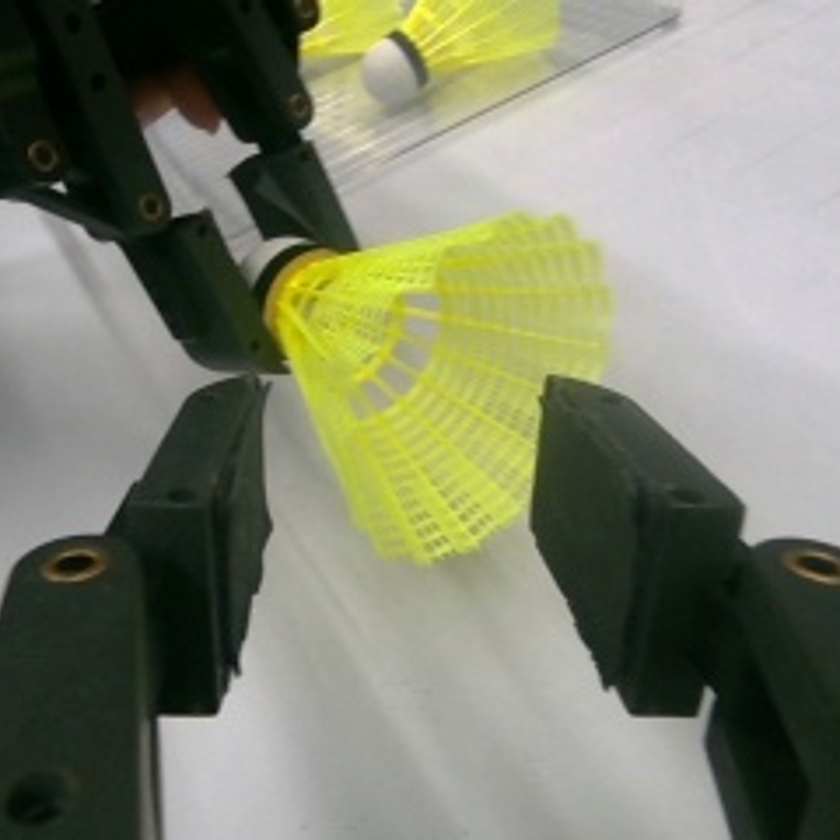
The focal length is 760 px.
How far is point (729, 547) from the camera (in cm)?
7.2
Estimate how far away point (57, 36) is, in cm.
13.0
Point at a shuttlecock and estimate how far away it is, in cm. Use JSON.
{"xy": [418, 397], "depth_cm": 16.3}
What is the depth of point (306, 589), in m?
0.18
